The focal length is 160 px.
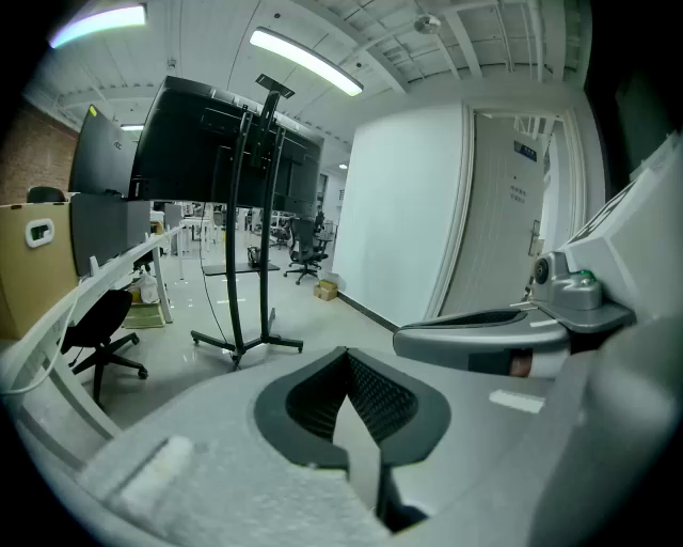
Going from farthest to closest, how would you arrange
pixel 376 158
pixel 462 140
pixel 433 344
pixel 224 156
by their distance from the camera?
1. pixel 376 158
2. pixel 462 140
3. pixel 224 156
4. pixel 433 344

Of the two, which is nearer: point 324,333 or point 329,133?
point 324,333

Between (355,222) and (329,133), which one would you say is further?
(329,133)

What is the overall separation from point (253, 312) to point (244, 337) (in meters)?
0.40

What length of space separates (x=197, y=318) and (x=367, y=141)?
2628 millimetres

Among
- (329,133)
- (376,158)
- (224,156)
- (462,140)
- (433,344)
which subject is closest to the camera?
(433,344)

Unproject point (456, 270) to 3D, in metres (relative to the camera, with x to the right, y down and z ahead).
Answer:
(0.921, -0.002, 1.155)

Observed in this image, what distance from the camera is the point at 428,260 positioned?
1275 mm

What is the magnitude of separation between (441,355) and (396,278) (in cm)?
151.5

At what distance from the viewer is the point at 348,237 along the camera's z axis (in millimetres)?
1970

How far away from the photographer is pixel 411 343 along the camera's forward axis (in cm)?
9.2

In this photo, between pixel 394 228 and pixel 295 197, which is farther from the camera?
pixel 394 228

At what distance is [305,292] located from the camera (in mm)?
2188

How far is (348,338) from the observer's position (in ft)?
4.56

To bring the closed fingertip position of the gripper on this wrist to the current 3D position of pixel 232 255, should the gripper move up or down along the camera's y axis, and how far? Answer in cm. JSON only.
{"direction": "up", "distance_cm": 13.2}

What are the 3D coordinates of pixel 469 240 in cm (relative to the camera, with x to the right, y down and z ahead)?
(98.6, -23.7, 106.4)

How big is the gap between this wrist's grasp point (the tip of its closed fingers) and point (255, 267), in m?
0.99

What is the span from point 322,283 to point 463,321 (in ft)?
6.78

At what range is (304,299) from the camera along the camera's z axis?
1.98m

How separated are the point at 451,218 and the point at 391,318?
1099mm

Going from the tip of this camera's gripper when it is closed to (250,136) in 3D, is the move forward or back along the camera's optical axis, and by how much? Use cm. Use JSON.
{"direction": "forward", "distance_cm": 52.1}

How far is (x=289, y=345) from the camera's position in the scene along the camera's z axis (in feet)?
3.50

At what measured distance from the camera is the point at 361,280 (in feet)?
6.10

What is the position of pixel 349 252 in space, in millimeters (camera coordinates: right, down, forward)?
(78, -227, 1969)

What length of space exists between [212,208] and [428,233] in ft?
15.90

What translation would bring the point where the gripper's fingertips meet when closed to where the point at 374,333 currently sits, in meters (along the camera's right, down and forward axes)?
(0.295, 0.564, 1.394)

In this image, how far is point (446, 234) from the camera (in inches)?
45.07
